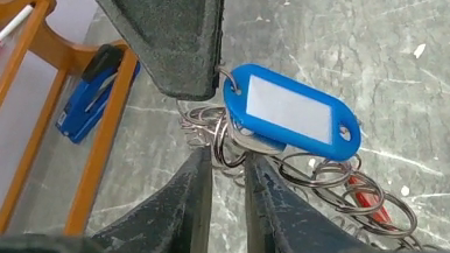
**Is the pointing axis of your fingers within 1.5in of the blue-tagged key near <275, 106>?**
yep

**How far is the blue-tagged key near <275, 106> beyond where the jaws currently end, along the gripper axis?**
6mm ahead.

